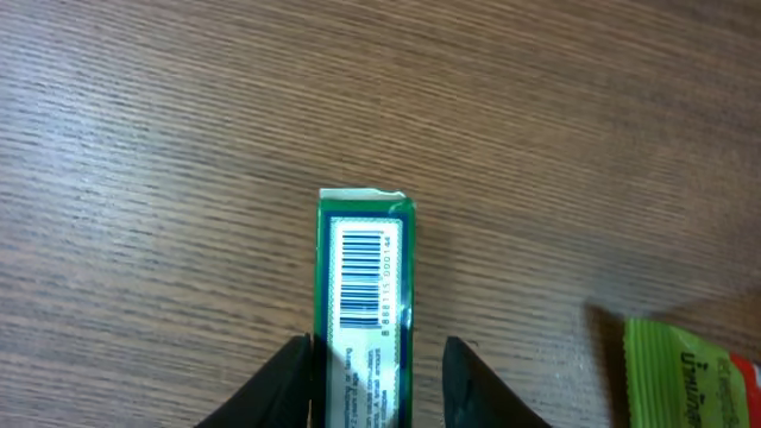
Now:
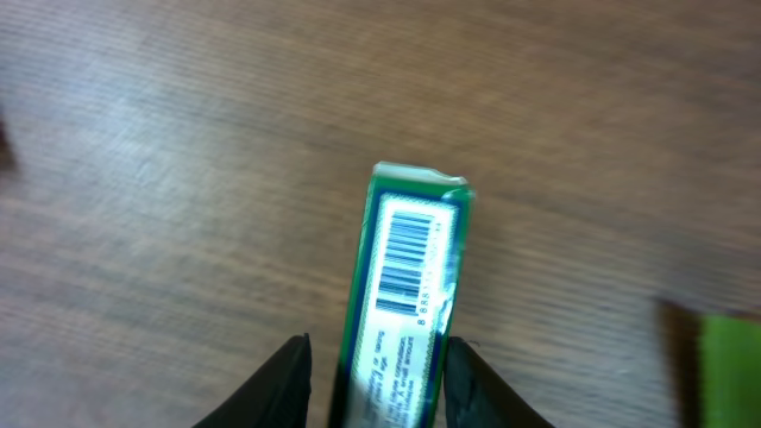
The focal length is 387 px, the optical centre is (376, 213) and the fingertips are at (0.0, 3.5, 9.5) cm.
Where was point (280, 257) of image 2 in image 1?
[224, 283]
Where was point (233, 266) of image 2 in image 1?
[177, 295]
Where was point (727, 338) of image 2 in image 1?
[644, 338]
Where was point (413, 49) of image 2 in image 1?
[350, 77]
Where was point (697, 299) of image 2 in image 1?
[619, 302]
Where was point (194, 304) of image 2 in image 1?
[136, 336]
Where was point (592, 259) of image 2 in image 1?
[525, 271]
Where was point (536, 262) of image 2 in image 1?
[475, 276]
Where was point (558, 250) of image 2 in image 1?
[494, 263]
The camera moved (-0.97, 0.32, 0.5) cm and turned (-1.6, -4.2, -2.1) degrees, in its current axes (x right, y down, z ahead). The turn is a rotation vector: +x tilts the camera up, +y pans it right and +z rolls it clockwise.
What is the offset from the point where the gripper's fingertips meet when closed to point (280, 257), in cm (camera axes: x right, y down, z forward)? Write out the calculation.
Match in image 1: (224, 283)
Lens distortion: small
Corrected for the turn = (224, 283) rotated by (1.6, 4.2, 2.1) degrees = (254, 265)
Shift in x = 254 − 280 = -26 px
Pixels from centre = 254 − 376 = -122 px
Depth = (focal length × move right − pixels from centre × move ahead) ÷ shift = (387 × (-0.97) − (-122) × 0.5) ÷ (-26) = (-375.39 − (-61)) ÷ (-26) = -314.39 ÷ (-26) = 12.1 cm
Right of the camera = (x − centre x) × depth ÷ focal length = (280 − 376) × 12.1 ÷ 387 = -3.0 cm
Down from the camera = (y − centre y) × depth ÷ focal length = (257 − 213) × 12.1 ÷ 387 = 1.4 cm
From the fingertips = (right, down, depth) − fingertips = (-3.0, 1.4, 12.1) − (0.0, 3.5, 9.5) = (-3.0, -2.1, 2.6) cm
Between the fingers? no
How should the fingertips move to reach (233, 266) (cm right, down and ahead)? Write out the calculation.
Match in image 1: (177, 295)
Lens distortion: small
Corrected for the turn = (177, 295) rotated by (1.6, 4.2, 2.1) degrees = (210, 275)
Shift in x = 210 − 233 = -23 px
Pixels from centre = 210 − 376 = -166 px
Depth = (focal length × move right − pixels from centre × move ahead) ÷ shift = (387 × (-0.97) − (-166) × 0.5) ÷ (-23) = (-375.39 − (-83)) ÷ (-23) = -292.39 ÷ (-23) = 12.7 cm
Right of the camera = (x − centre x) × depth ÷ focal length = (233 − 376) × 12.7 ÷ 387 = -4.7 cm
Down from the camera = (y − centre y) × depth ÷ focal length = (266 − 213) × 12.7 ÷ 387 = 1.7 cm
From the fingertips = (right, down, depth) − fingertips = (-4.7, 1.7, 12.7) − (0.0, 3.5, 9.5) = (-4.7, -1.8, 3.2) cm
Between the fingers? no
